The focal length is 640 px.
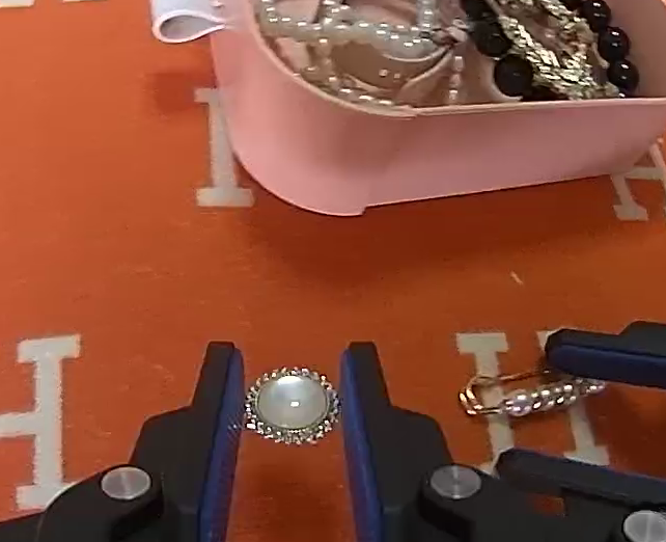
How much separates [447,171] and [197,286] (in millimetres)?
79

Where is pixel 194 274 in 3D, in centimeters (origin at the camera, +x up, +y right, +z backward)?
(-0.1, -3.8, -17.2)

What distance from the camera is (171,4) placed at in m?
0.171

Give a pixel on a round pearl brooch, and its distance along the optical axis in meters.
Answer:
(294, 407), 0.129 meters

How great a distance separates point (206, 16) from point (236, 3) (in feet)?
0.063

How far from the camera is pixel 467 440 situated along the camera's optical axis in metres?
0.170

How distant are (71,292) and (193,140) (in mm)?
61

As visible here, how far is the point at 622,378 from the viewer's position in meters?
0.169

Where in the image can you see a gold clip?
[527,21]

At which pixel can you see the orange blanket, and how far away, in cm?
(59,200), 17.0 cm

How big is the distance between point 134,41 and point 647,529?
0.203 meters

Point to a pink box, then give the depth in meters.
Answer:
[468,157], 0.179 meters

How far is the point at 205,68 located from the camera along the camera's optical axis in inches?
7.98

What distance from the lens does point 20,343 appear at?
0.497 ft

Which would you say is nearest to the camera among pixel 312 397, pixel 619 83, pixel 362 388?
pixel 362 388

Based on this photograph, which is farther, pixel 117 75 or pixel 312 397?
pixel 117 75

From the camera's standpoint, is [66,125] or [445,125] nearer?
[445,125]

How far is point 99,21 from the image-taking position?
0.201 metres

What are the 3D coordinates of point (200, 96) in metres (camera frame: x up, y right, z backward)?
(0.056, -0.043, -0.197)

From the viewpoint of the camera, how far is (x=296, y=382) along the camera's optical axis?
0.131 metres

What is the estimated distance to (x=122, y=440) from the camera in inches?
5.86
